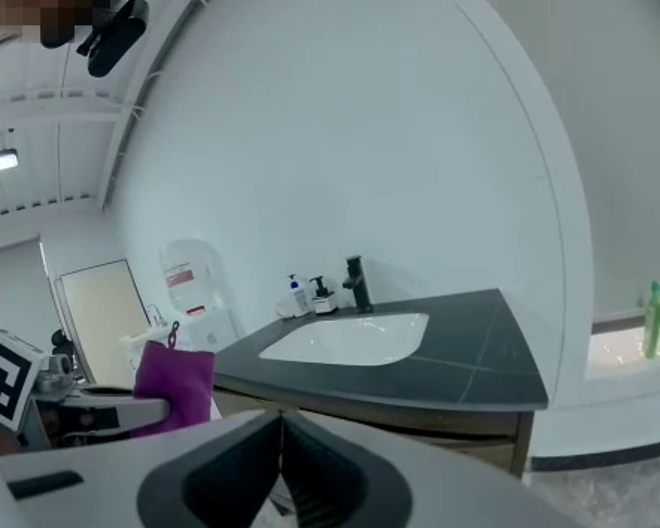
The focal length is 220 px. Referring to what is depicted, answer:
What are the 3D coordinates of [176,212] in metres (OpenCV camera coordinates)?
(-1.045, -0.399, 1.333)

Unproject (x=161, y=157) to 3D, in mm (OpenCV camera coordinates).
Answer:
(-1199, -859, 1332)

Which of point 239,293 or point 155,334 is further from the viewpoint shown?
point 155,334

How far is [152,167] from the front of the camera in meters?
1.420

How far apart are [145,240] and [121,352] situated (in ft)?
4.713

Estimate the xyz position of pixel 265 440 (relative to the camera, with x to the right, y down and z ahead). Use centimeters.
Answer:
(-2.4, 7.3, 7.3)

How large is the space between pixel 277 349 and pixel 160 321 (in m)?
1.821

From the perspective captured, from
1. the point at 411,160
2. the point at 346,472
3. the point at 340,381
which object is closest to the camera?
the point at 346,472

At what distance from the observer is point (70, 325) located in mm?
1456

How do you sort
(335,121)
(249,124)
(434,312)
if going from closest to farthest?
(434,312) < (335,121) < (249,124)

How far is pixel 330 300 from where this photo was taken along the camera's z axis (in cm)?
83.8

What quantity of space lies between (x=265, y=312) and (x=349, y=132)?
2.832 feet

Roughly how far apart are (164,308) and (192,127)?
164.6 cm

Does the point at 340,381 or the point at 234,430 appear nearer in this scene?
the point at 234,430

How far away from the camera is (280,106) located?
2.712 ft

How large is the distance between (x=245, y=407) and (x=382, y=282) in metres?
0.591

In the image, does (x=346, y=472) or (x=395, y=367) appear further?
(x=395, y=367)

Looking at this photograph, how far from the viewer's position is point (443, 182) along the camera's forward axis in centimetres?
64.2

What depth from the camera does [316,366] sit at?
1.444ft

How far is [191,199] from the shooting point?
1219mm

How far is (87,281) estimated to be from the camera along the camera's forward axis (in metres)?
1.771

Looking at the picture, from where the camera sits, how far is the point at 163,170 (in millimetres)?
1347

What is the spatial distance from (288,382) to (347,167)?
2.246 ft
